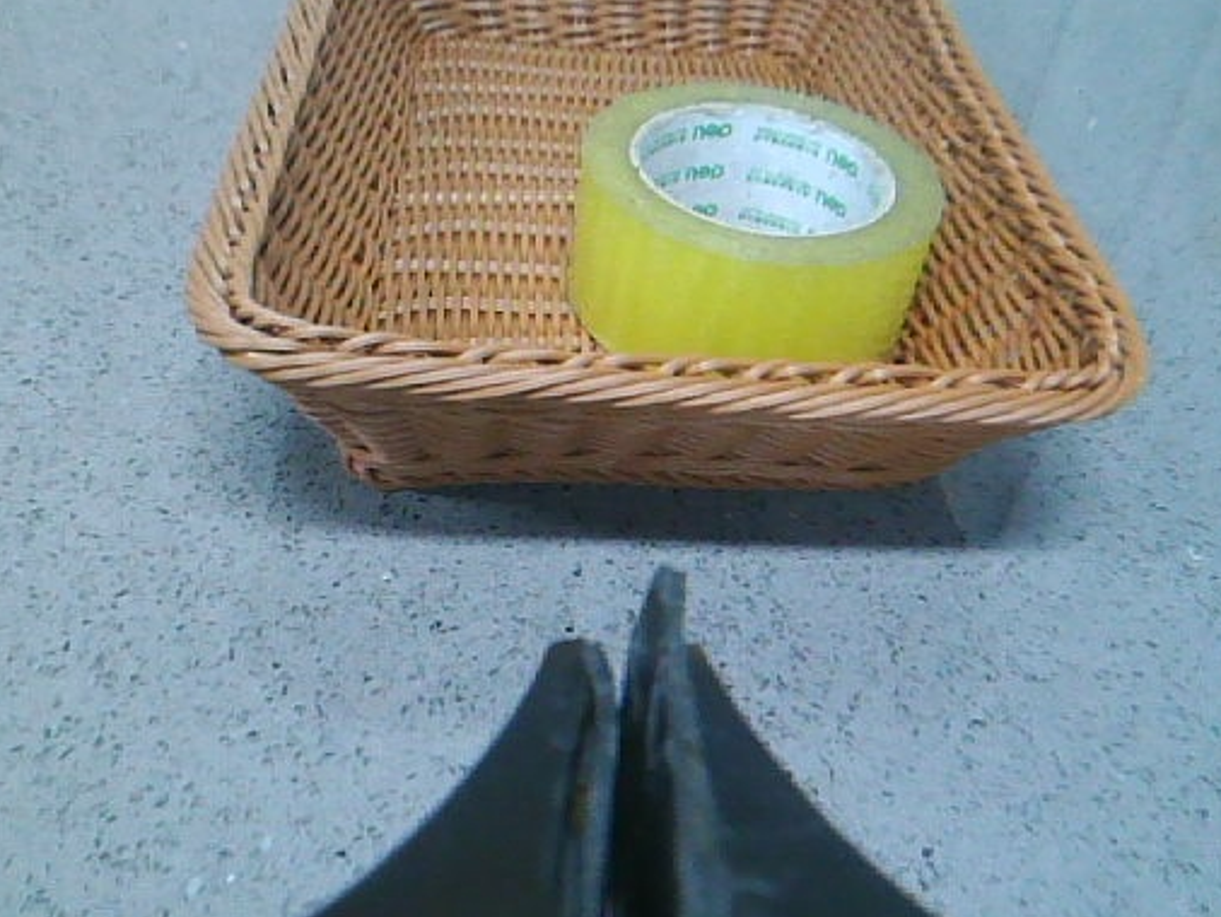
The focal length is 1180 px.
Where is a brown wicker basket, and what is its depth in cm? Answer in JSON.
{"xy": [380, 269], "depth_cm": 38.9}
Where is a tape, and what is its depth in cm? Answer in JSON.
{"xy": [783, 257], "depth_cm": 31.5}
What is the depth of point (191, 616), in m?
0.290
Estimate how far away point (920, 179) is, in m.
0.360
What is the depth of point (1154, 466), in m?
0.371
